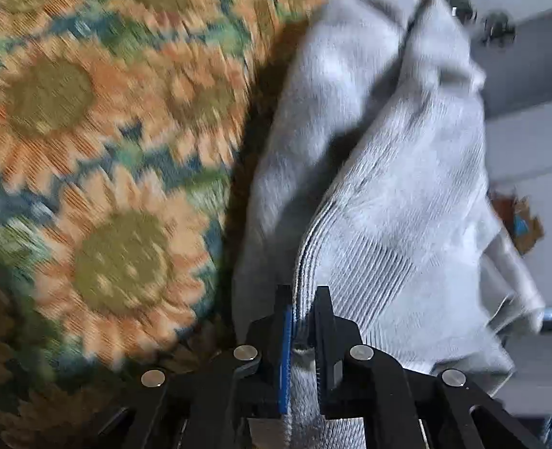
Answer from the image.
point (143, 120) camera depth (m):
0.12
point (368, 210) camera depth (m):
0.13
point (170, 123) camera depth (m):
0.13
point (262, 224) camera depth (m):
0.14
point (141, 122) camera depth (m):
0.12
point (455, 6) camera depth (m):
1.57
